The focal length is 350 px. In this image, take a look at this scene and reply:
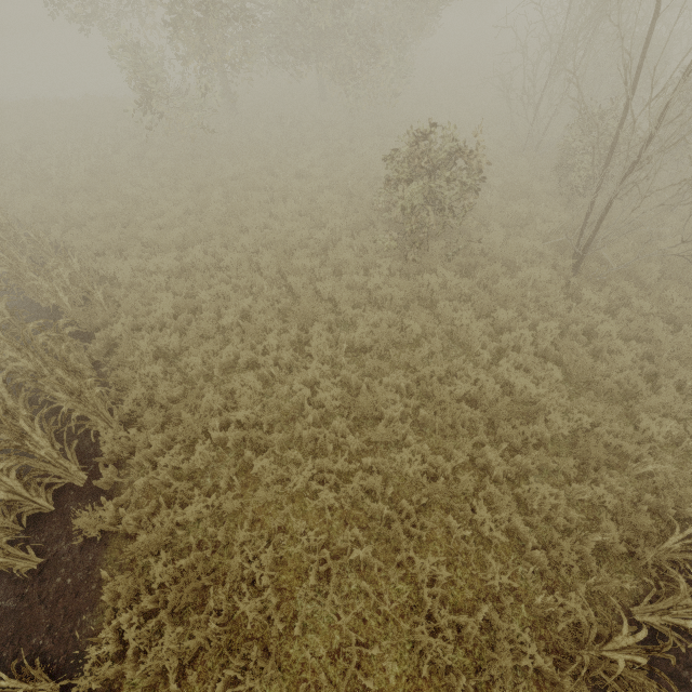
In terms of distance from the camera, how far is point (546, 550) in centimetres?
525

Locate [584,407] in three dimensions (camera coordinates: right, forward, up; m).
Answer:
(4.44, 6.44, -1.14)

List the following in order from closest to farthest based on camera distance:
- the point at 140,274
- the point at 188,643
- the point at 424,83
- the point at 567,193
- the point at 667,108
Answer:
the point at 188,643
the point at 667,108
the point at 140,274
the point at 567,193
the point at 424,83

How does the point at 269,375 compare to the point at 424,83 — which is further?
the point at 424,83

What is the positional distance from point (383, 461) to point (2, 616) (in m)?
5.82

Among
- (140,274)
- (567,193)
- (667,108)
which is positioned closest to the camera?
(667,108)

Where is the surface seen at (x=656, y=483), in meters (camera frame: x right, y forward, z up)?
(5.13, 5.71, -2.28)

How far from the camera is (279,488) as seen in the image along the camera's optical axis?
19.0 feet

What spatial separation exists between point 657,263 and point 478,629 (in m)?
10.1

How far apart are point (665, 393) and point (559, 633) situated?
464cm

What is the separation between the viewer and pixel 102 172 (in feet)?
41.9

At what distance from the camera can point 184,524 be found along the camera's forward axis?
5.52m

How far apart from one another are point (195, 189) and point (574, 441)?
14026 millimetres

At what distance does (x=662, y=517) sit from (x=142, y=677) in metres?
7.33

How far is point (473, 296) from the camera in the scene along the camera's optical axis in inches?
341

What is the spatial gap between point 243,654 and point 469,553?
3374 mm

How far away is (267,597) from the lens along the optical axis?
487 centimetres

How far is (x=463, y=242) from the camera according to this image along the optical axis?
9.75 m

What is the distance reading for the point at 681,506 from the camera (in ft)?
17.7

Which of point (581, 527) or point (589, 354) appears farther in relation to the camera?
point (589, 354)

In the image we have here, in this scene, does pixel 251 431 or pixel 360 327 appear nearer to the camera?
pixel 251 431

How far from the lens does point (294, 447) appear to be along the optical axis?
620 cm
